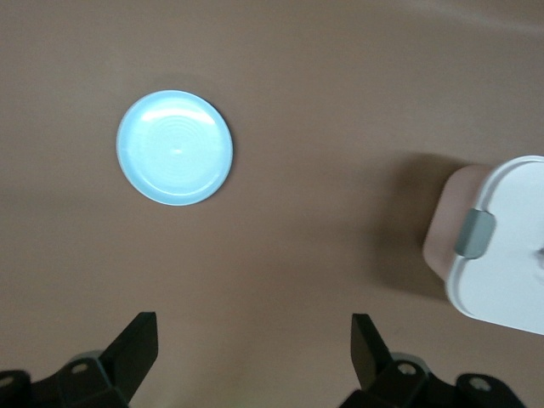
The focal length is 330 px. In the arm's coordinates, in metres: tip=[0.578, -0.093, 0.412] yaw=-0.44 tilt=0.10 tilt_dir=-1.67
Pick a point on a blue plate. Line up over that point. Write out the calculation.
Blue plate: pixel (175, 147)
Where the gripper would land: (261, 200)
Error right in the image ≈ -0.140 m
Error up in the image ≈ 0.094 m
Image right, in the arm's axes = (cos(yaw), sin(yaw)) = (cos(-0.44), sin(-0.44)) = (0.905, -0.426)
Image up, in the arm's axes = (-sin(yaw), cos(yaw)) = (0.426, 0.905)
Move = error right × image right + error up × image up = -0.140 × (0.905, -0.426) + 0.094 × (0.426, 0.905) = (-0.087, 0.145) m
New position = tip + move = (0.578, -0.093) + (-0.087, 0.145) = (0.491, 0.052) m
Distance to move = √((-0.087)² + 0.145²) = 0.169 m
Lined up before the move (within 0.02 m)? 0.169 ≥ 0.02, so no
